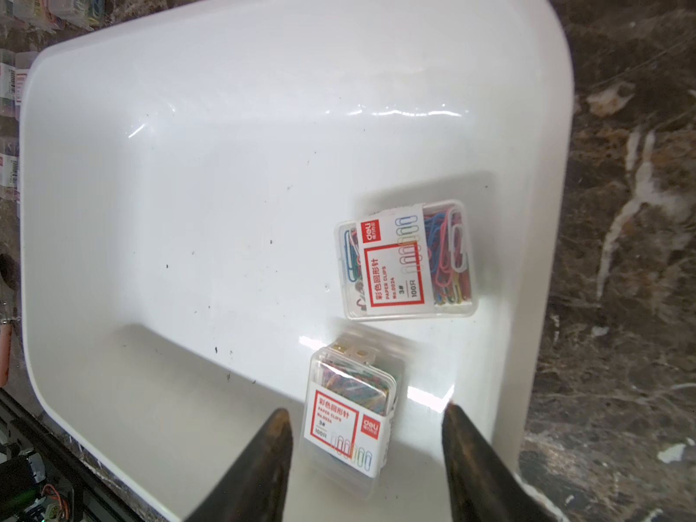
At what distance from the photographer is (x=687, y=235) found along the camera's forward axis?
4.46 inches

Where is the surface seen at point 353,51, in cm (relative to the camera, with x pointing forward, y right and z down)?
(13.2, 0.3, -8.8)

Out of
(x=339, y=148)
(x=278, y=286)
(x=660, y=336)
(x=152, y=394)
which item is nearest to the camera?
(x=660, y=336)

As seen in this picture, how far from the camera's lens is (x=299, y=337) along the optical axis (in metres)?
0.203

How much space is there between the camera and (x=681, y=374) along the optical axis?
0.117 m

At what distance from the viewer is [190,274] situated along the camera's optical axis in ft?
0.827

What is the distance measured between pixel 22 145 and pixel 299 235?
0.714 feet

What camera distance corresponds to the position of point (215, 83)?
19.2cm

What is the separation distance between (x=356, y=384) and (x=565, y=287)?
11.5cm

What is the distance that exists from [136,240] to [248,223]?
0.468ft

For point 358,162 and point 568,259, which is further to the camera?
point 358,162

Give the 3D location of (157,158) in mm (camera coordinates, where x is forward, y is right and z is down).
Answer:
(263, -164, -83)

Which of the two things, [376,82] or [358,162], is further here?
[358,162]

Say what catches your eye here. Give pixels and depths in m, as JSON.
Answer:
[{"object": "storage box", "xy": [176, 203], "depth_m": 0.255}]

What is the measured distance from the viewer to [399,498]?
163 millimetres

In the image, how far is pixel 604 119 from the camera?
12.4 cm

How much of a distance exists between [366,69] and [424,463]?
0.664 ft

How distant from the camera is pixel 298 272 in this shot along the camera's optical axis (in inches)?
7.85
